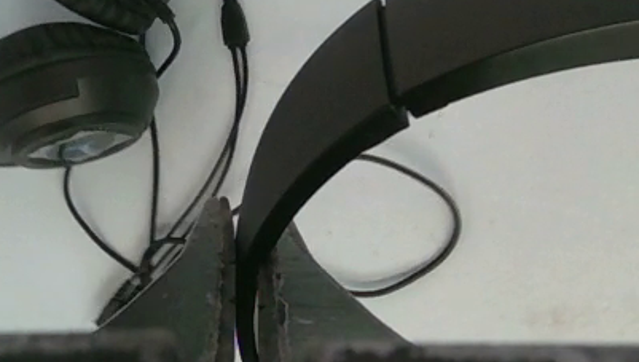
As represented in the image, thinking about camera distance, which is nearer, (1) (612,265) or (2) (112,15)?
(2) (112,15)

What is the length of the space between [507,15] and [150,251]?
1.190ft

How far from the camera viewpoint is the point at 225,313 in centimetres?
8.9

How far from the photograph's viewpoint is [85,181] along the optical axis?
43.1 centimetres

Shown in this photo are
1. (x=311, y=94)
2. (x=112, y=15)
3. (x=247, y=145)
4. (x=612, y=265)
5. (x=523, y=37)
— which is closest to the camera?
(x=523, y=37)

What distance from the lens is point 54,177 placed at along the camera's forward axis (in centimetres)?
43.6

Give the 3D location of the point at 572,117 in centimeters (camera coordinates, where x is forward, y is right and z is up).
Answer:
(36.3, 13.0, 3.3)

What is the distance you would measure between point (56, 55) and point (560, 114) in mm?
258

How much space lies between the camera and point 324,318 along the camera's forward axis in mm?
86

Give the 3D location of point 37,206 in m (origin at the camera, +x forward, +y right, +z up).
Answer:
(0.440, -0.186, -0.017)

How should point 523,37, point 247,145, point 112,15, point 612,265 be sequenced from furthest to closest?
point 247,145 → point 612,265 → point 112,15 → point 523,37

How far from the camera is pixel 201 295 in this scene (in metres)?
0.09

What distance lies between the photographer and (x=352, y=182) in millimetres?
392

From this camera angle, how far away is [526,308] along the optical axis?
376 millimetres

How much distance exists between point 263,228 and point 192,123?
1.047 feet

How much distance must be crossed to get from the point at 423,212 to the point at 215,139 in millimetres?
128

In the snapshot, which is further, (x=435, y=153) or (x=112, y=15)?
(x=435, y=153)

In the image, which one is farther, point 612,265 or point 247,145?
point 247,145

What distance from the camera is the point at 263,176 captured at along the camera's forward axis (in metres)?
0.10

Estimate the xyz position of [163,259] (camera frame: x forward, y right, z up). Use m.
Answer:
(0.418, -0.096, -0.048)

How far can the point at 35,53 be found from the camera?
32.1 centimetres

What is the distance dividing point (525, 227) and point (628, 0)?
306mm

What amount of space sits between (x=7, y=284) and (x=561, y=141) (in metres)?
0.36
